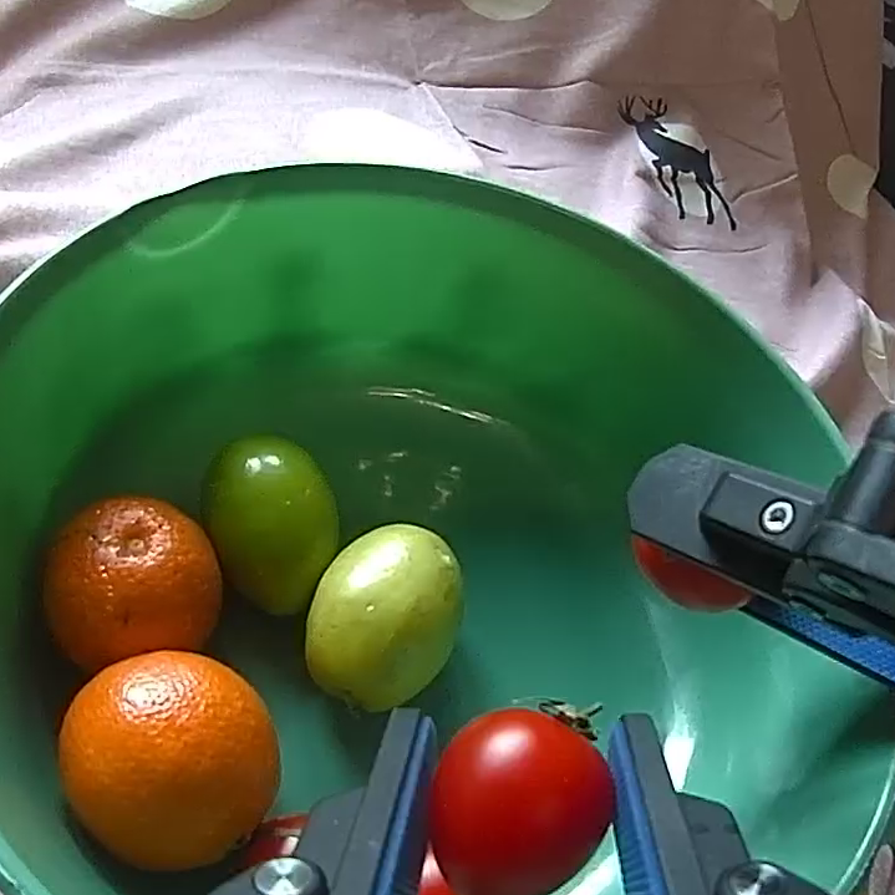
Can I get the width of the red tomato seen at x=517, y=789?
about 2.7 centimetres
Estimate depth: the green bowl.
about 23.3 centimetres
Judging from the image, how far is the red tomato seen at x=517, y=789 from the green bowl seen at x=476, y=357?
about 15.9 centimetres
